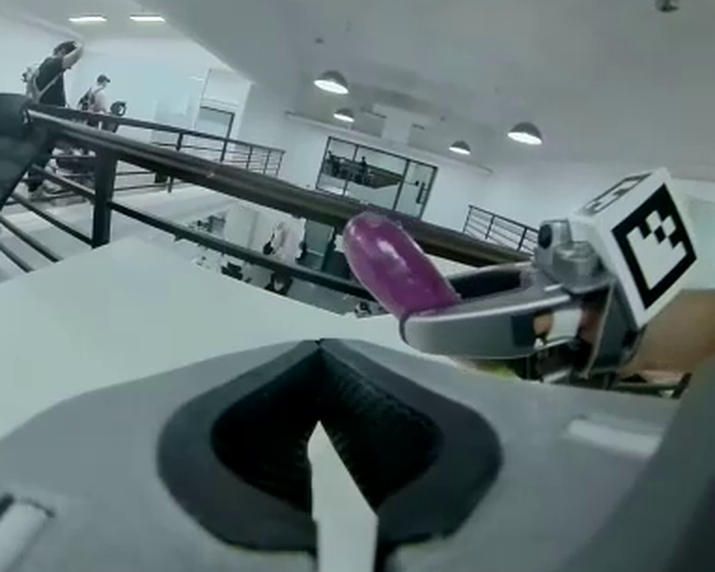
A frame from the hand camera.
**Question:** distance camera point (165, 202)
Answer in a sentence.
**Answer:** The distance from the camera to point (165, 202) is 2.855 m.

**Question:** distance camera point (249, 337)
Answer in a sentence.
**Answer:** The distance from the camera to point (249, 337) is 0.518 m.

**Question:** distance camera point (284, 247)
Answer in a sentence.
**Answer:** The distance from the camera to point (284, 247) is 8.389 m.

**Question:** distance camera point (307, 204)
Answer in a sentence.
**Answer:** The distance from the camera to point (307, 204) is 0.697 m.

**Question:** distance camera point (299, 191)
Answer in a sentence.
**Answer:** The distance from the camera to point (299, 191) is 0.692 m.

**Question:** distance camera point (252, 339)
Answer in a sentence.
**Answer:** The distance from the camera to point (252, 339) is 0.519 m.

